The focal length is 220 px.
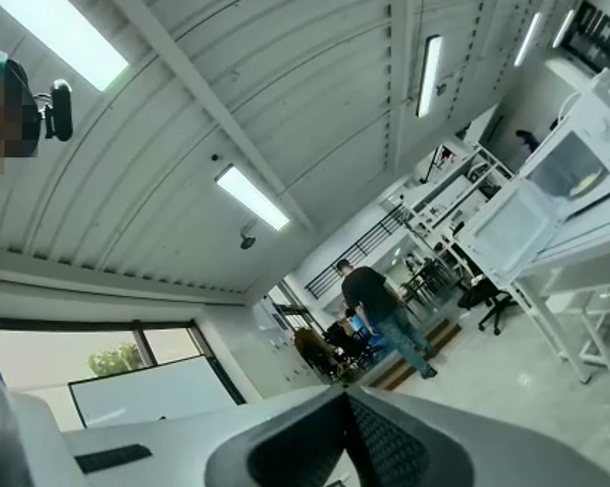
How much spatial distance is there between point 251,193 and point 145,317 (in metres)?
1.82

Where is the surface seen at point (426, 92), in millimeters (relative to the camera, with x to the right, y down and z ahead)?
(1379, -1904, 2216)

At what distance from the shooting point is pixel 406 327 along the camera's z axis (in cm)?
221.8

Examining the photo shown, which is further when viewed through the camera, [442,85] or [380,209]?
[380,209]

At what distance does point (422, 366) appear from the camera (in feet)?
6.30

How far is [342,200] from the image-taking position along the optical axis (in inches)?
151.28

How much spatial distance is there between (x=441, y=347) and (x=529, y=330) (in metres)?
1.44

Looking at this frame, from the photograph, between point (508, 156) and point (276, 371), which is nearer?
point (276, 371)

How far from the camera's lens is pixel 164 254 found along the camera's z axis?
224.1 centimetres

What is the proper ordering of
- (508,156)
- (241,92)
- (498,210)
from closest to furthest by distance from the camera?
(498,210), (241,92), (508,156)

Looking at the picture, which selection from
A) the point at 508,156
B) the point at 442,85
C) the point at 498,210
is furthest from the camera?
the point at 508,156

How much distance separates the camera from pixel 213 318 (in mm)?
2927

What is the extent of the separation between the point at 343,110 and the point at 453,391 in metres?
3.04

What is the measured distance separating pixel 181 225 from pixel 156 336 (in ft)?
4.34

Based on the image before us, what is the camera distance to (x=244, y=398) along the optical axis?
92.59 inches

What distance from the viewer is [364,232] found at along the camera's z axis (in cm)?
398.8

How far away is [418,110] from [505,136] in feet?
8.89

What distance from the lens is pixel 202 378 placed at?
1600 millimetres

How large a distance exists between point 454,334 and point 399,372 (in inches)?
37.33

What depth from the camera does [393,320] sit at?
86.57 inches

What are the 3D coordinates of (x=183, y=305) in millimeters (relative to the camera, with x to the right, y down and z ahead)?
(-1574, 738, 2625)

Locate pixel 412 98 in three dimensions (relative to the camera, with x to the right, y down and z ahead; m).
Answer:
(1.315, -1.970, 2.482)

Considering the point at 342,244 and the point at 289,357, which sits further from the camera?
the point at 342,244
